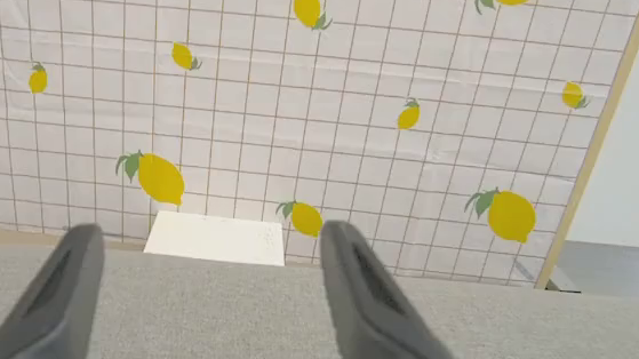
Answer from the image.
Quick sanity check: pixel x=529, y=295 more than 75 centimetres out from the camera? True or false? False
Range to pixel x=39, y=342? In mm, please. About 75 millimetres.
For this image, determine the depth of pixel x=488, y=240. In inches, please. It's about 40.7 inches away.
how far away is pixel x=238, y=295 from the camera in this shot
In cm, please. 40.9 centimetres, roughly.
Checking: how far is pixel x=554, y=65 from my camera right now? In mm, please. Depth: 921 millimetres.
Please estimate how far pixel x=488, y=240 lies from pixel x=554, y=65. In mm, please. They're about 298 millimetres apart.
